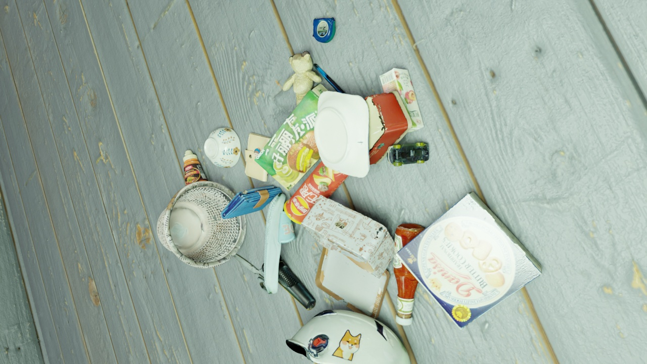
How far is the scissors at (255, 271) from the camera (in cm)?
127.3
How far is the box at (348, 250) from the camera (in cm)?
101.0
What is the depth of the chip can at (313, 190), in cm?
105.4
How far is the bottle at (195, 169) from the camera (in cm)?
136.3
